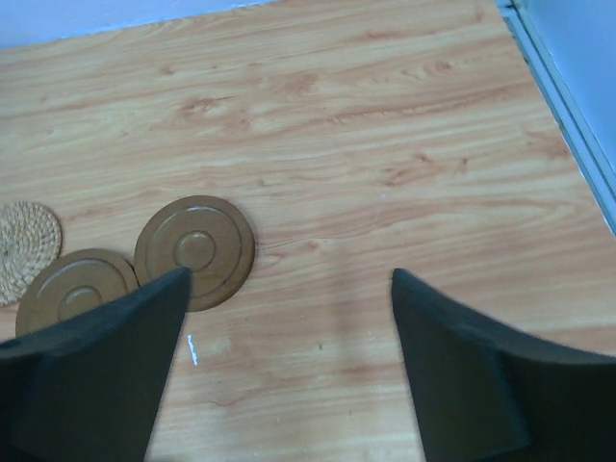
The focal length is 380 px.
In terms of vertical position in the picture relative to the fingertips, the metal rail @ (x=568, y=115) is further up.
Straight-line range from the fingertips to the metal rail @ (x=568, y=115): 41cm.
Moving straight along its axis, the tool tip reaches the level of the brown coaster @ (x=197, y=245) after 13cm.
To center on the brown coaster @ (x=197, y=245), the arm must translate left.
